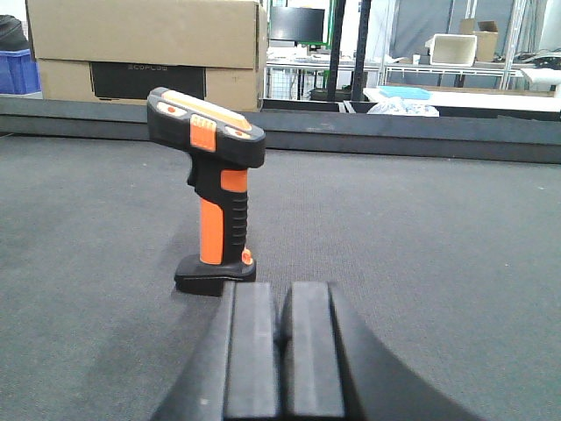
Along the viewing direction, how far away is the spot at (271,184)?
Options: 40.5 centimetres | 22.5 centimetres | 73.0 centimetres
73.0 centimetres
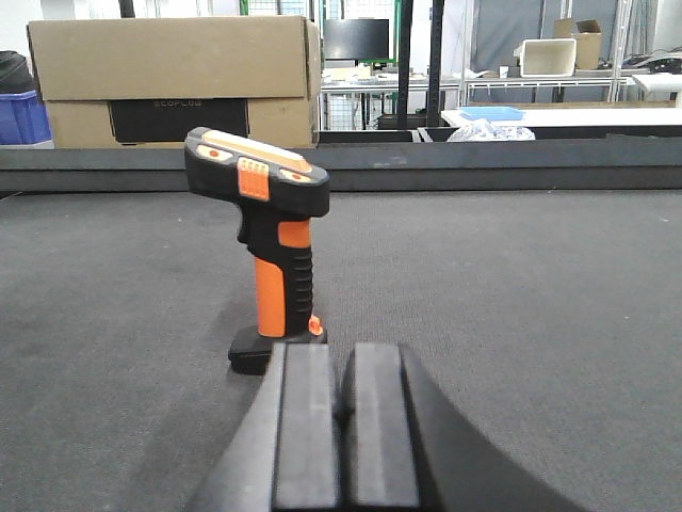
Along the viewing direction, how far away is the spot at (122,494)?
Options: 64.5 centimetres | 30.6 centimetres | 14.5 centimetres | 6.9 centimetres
30.6 centimetres
